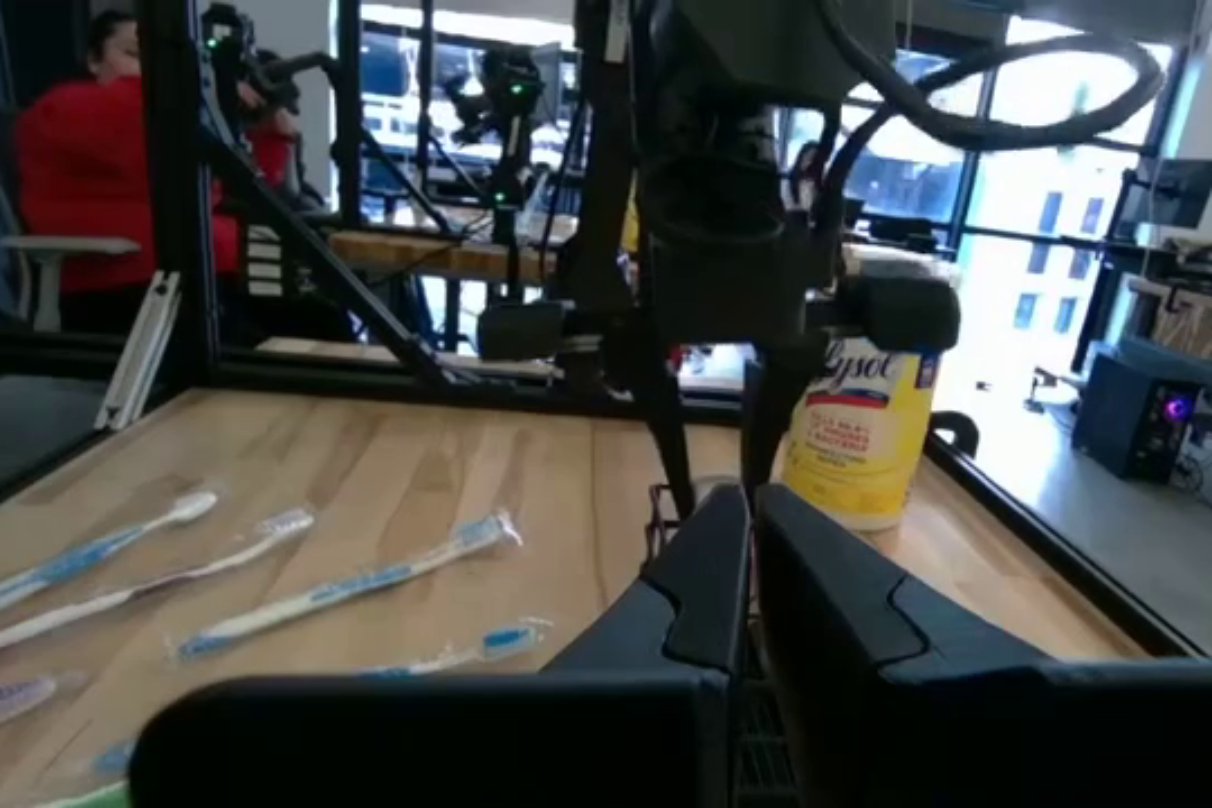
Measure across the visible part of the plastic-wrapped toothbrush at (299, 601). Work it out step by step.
True size ≈ 19.5 cm
Edges: (179, 645), (513, 525)
Size in pixels = √((513 − 179)² + (645 − 525)²) = 355 px
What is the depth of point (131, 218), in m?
1.752
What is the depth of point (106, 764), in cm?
28.8
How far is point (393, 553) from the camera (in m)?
0.457
